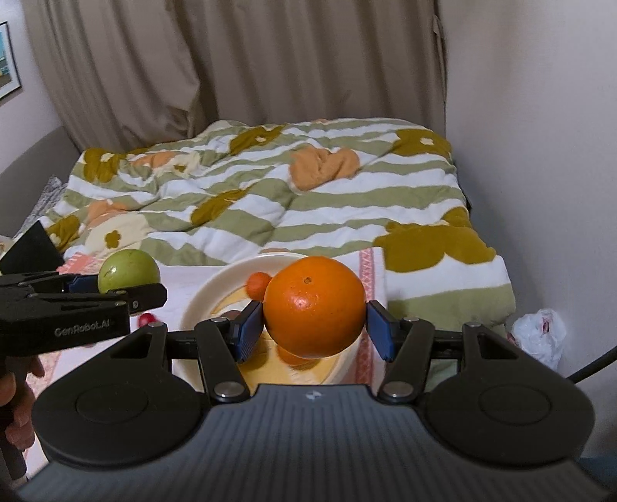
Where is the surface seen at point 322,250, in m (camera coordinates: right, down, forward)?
(0.021, 0.026, 0.586)

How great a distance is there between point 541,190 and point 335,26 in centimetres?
103.4

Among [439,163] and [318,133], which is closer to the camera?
[439,163]

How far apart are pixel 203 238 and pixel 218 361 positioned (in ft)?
2.15

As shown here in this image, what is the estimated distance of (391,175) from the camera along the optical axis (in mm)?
802

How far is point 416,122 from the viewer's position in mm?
1283

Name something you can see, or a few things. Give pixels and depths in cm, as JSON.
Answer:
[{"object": "apple", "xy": [128, 274], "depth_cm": 18.4}, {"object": "big orange", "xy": [314, 305], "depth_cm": 12.1}, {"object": "white plastic bag", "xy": [540, 336], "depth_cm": 45.5}]

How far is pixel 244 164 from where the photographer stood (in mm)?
993

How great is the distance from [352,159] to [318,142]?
20.4cm

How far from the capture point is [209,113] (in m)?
1.32

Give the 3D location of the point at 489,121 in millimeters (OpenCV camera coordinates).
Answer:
(552, -362, 722)

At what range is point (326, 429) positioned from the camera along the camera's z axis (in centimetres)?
4.5

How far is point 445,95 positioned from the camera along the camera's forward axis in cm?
104.3

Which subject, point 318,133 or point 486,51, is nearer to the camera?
point 486,51

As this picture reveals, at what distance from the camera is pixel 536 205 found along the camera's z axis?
544 millimetres

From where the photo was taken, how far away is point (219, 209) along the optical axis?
0.78 meters

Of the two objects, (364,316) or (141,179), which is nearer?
(364,316)

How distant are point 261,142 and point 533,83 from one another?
101.3 centimetres
